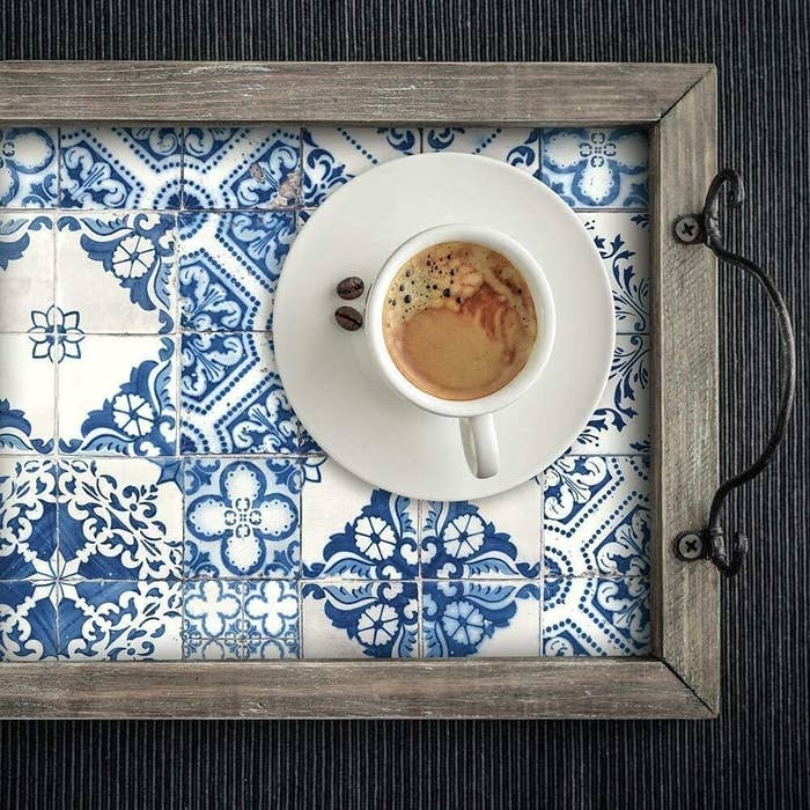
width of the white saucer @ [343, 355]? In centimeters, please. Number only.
13.9
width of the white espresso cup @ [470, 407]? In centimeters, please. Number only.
7.0
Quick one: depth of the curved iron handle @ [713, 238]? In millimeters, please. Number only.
536
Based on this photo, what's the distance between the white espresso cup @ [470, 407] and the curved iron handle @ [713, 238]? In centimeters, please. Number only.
12.6
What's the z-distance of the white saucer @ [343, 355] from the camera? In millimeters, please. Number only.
540
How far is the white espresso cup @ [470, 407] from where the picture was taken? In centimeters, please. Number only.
50.1
